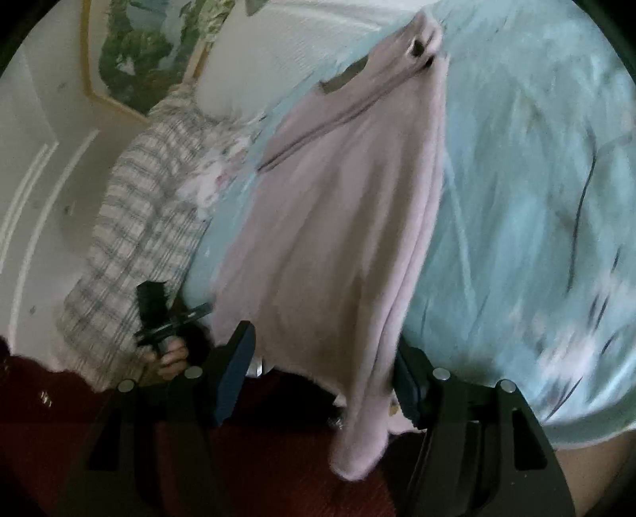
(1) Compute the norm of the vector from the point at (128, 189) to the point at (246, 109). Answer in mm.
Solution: 533 mm
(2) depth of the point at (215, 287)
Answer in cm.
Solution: 45.0 cm
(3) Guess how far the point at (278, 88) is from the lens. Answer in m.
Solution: 0.653 m
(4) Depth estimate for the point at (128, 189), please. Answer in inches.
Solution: 25.7 in
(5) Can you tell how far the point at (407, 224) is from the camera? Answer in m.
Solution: 0.110 m
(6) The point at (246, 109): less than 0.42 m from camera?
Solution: No
